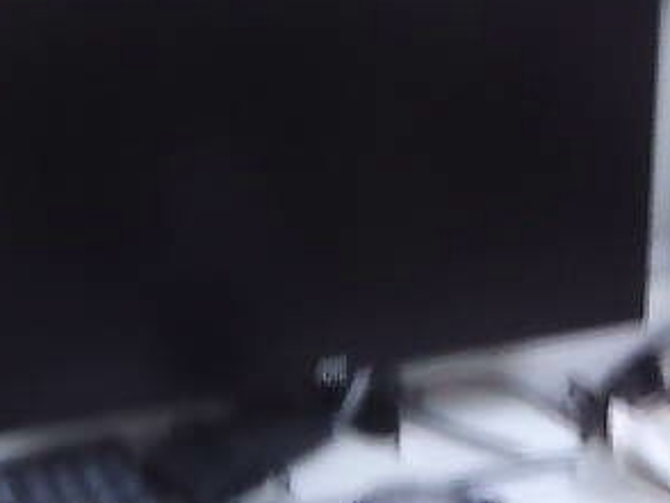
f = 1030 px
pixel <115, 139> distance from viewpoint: 63 centimetres
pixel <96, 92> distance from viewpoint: 62 centimetres
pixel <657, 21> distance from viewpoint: 77 centimetres
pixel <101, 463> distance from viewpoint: 74 centimetres
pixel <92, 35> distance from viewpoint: 61 centimetres
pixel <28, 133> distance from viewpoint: 61 centimetres
